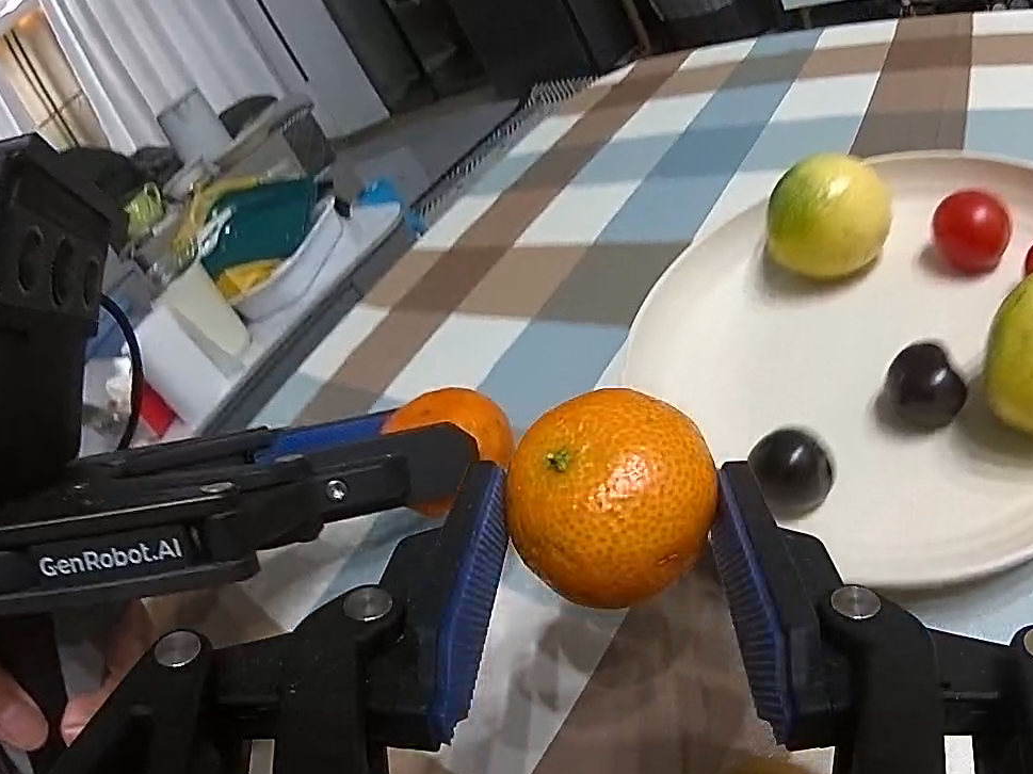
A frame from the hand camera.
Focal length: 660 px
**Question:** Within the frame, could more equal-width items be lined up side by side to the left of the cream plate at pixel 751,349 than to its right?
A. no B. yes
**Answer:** B. yes

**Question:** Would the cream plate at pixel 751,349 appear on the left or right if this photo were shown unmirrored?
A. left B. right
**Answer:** B. right

